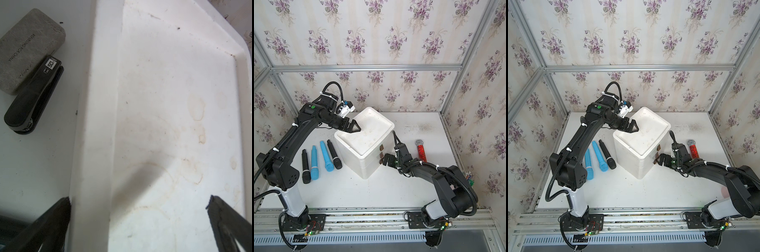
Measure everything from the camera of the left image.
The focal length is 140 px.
Project the fingertip-to-black stapler near <35, 98> vector onto the approach axis: how long is it? Use metres. Number only. 0.176
How far does the hand have to reach forward to get level with the grey case near <18, 51>? Use metres. Number only. 0.224
Is the grey case near <18, 51> left or right of the robot hand? left
Which direction and how far sideways to align the fingertips with the black stapler near <35, 98>? Use metres. Number only. Use signs: + is left. 0.182
Which way, up or down in the wrist camera picture, should the jaws move so they point straight at the grey case near <18, 51>? up
wrist cam: the black stapler near <35, 98> above or below the jaws' center line, how far
Use metres. Number only. Positive means down. -0.015
